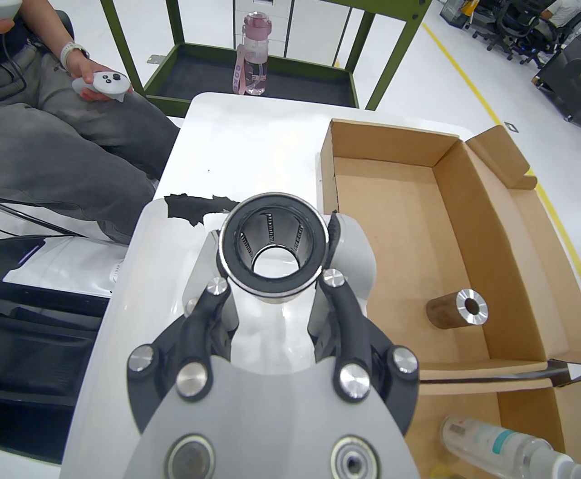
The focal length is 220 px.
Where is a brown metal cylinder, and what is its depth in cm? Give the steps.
Location: (460, 308)
Edge pixels: (455, 292), (458, 327)
Apparent size = sqrt((458 - 455)**2 + (327 - 292)**2) = 35 px
Real size ~ 3.8 cm
Distance from the camera = focal length * real size / apparent size = 220 * 3.8 / 35 = 23.9 cm
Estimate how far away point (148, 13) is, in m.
1.825
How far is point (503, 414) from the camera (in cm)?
21.2
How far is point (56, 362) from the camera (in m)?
0.441
